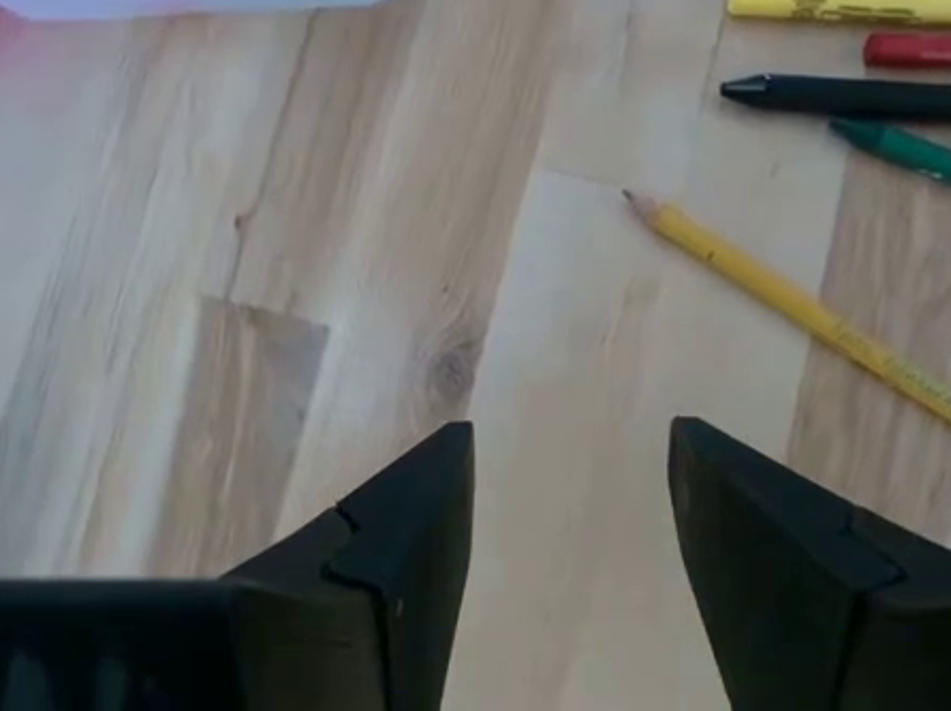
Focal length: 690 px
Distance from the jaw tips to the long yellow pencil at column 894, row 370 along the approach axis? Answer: Looks like 7.5 cm.
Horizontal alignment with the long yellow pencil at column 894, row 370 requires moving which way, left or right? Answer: Right, no doubt.
